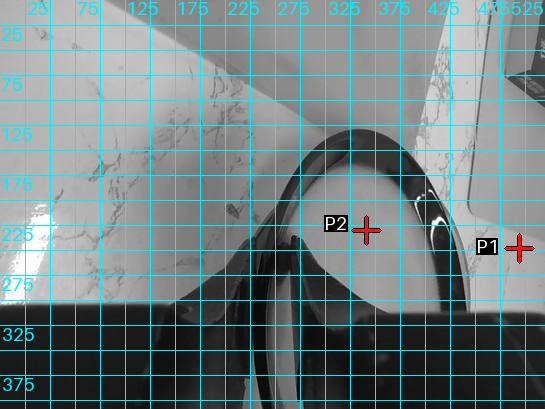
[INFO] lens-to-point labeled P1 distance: 340 mm
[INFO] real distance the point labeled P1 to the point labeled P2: 240 mm
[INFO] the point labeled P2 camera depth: 204 mm
